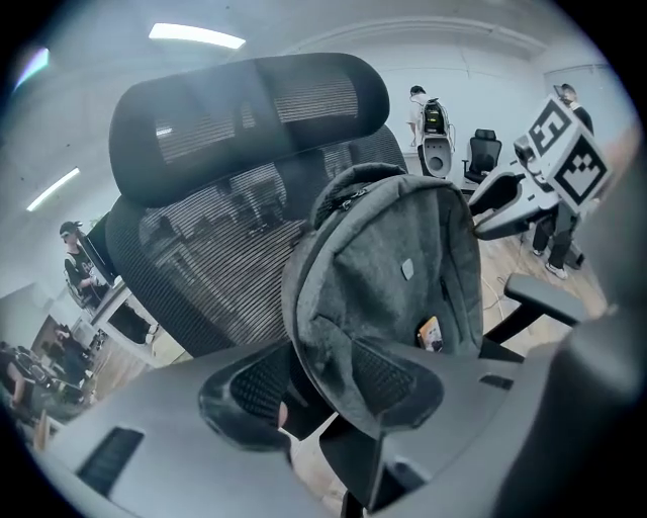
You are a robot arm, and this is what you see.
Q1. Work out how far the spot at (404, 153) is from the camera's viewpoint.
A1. 179.3 cm or so.

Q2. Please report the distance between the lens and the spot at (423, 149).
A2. Looks like 125.5 cm.

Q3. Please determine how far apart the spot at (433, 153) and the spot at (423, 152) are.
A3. Roughly 11.2 cm.

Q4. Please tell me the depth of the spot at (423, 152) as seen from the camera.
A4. It's about 127.9 cm away.

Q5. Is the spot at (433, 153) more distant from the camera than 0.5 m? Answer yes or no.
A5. Yes

